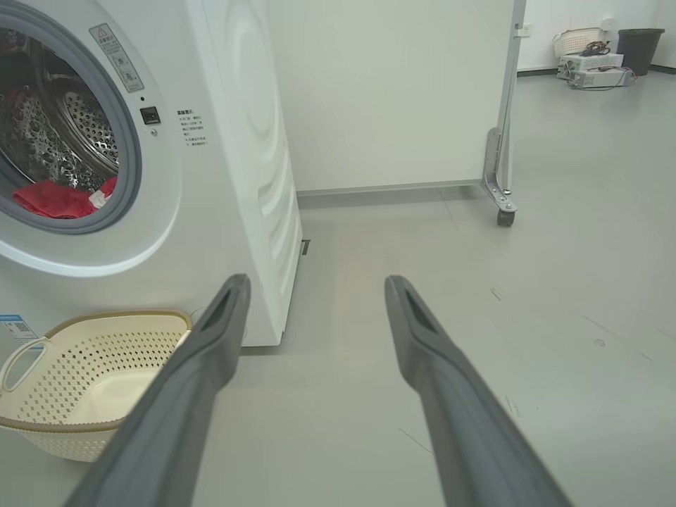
Looking through the camera, the point at x=346, y=210 is about 1176 millimetres away.
The 3D distance between the point at x=15, y=324 and the wheeled partition located at x=504, y=140 comes to 1273 millimetres.
Comparing the wheeled partition located at x=504, y=140 with the point at x=395, y=398, the nearer to the camera is the point at x=395, y=398.
In this image, the depth of the point at x=294, y=329 is roughly 726 millimetres.
The estimated depth of the point at x=346, y=199 from the camera is 1250 millimetres.
The camera is separated from the point at x=15, y=324 by 618 millimetres.
